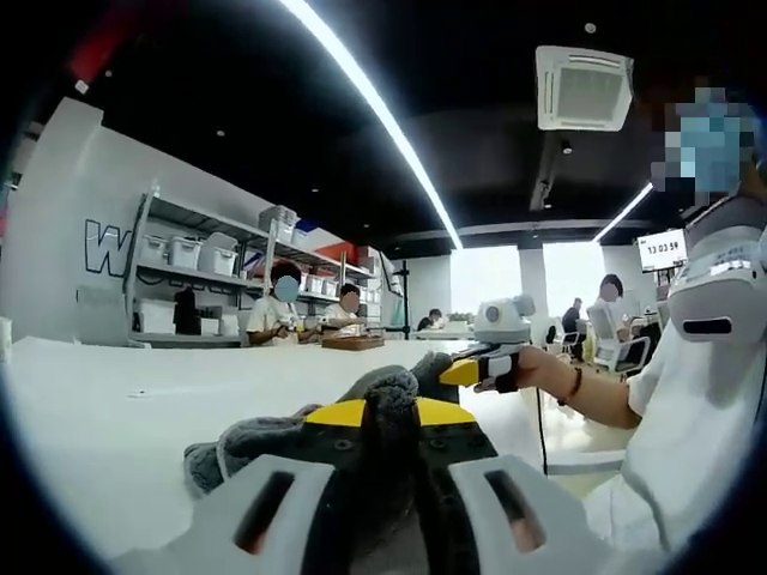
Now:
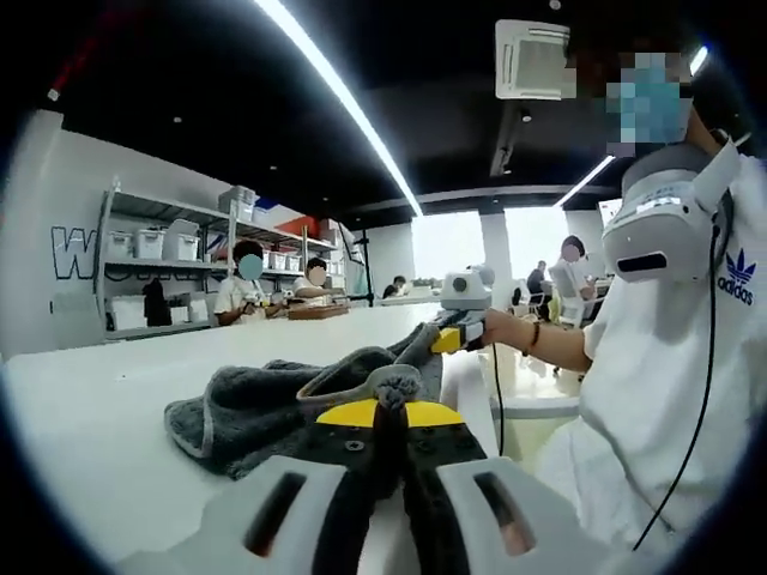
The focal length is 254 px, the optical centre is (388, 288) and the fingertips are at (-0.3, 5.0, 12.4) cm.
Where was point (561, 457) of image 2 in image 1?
[601, 518]
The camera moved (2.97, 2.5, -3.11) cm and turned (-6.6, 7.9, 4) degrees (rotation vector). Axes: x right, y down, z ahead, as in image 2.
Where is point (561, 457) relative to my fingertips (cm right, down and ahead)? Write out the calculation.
In image 1: (601, 518)
Lens distortion: too large to triangulate
Depth ≈ 19.2 cm
Right of the camera ≈ 20.1 cm
Down from the camera ≈ 19.6 cm
Offset = (right, down, depth) − fingertips = (20.1, 19.6, 19.2) − (-0.3, 5.0, 12.4) = (20.4, 14.6, 6.8) cm
Between the fingers? no
